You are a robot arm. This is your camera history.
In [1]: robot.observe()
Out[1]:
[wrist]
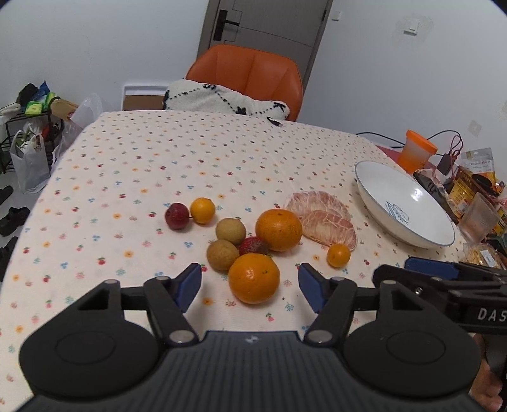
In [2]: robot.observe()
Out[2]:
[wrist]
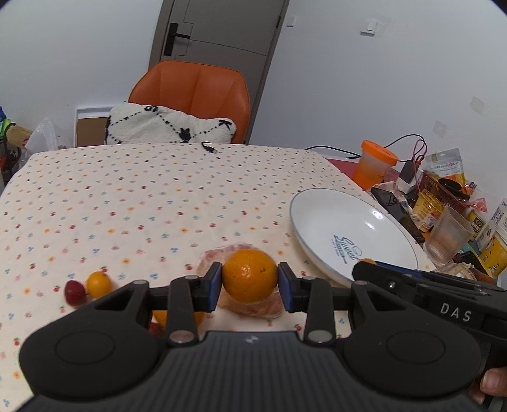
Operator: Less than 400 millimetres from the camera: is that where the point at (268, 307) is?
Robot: Yes
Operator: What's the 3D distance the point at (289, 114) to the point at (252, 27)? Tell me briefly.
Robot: Close to 738 millimetres.
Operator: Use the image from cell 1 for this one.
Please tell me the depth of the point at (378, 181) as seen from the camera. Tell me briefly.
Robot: Approximately 377 millimetres.
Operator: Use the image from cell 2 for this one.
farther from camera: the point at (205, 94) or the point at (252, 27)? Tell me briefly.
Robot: The point at (252, 27) is the more distant one.
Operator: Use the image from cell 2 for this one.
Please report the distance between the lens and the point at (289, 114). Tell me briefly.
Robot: About 1454 millimetres.
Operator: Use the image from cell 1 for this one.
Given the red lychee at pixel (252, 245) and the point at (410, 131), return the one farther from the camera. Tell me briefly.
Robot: The point at (410, 131) is further away.
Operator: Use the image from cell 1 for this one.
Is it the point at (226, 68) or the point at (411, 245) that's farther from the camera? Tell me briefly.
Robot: The point at (226, 68).
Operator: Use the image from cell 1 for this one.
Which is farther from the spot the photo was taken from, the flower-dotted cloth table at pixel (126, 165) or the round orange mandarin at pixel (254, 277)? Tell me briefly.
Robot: The flower-dotted cloth table, I'd say.
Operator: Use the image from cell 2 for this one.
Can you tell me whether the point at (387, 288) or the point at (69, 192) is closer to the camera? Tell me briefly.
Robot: The point at (387, 288).
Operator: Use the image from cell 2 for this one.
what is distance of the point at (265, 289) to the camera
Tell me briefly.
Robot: Somewhere near 135 millimetres.
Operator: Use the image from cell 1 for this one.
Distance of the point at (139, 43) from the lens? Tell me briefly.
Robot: Somewhere near 1135 millimetres.
